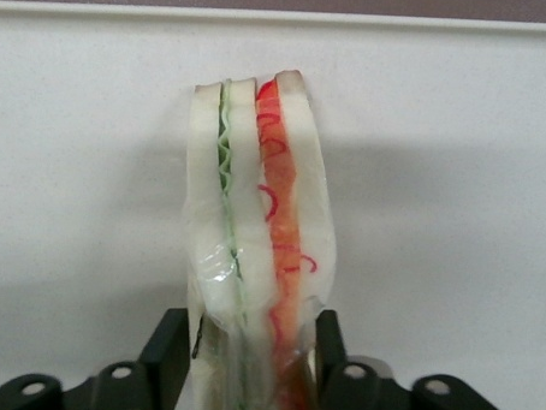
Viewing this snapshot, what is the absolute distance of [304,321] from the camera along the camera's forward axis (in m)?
0.151

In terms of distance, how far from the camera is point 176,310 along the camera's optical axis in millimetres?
156

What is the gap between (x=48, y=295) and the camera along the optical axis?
0.709ft

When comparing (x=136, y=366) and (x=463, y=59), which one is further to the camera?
(x=463, y=59)

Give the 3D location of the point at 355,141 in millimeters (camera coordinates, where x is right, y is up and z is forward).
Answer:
(37, 29, 209)

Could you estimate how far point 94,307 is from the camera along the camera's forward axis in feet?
0.722

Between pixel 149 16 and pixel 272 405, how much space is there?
0.154 m

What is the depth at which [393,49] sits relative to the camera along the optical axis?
20.0cm

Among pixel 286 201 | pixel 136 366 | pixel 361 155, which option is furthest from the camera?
pixel 361 155

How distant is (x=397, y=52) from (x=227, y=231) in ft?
0.370

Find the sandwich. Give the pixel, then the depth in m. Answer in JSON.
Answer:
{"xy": [255, 250], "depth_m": 0.152}

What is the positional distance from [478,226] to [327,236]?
0.108 metres

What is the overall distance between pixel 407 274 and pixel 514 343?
0.074 metres

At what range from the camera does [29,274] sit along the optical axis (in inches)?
8.38

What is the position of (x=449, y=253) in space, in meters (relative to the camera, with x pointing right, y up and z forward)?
(0.087, -0.024, 0.227)

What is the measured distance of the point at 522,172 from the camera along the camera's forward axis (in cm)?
21.9

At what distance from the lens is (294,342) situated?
150 mm

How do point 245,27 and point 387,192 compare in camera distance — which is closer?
point 245,27
